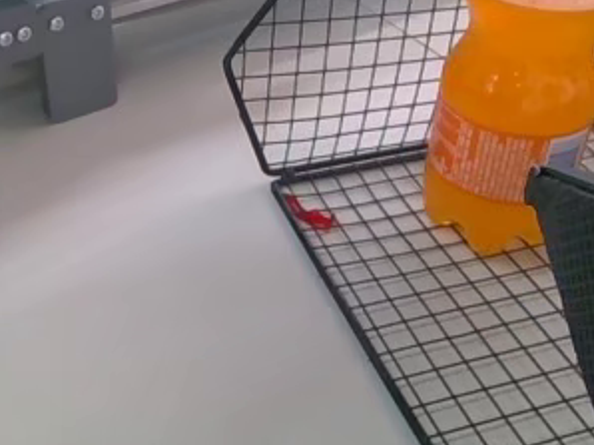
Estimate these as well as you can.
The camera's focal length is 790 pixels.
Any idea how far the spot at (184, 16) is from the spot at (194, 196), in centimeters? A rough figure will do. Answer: 21 centimeters.
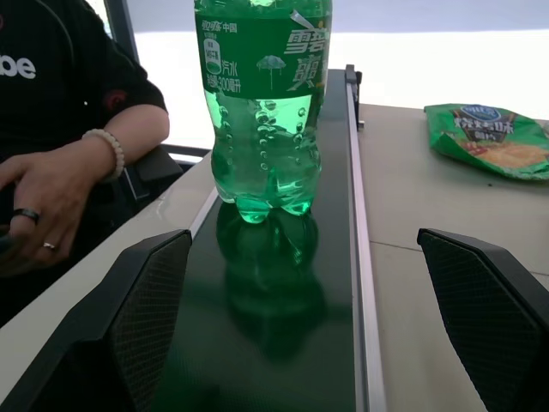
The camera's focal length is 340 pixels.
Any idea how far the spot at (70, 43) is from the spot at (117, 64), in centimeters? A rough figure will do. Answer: 8 centimeters.
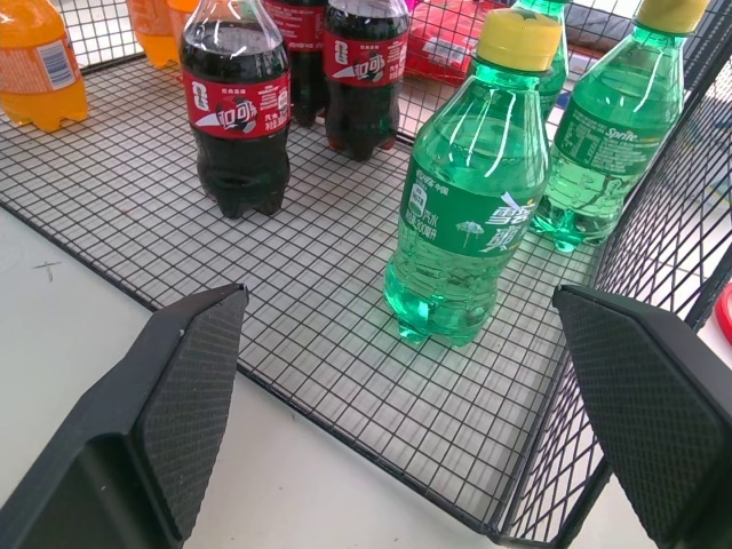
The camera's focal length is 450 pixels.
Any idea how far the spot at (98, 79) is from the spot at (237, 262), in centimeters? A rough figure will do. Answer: 29 centimeters.
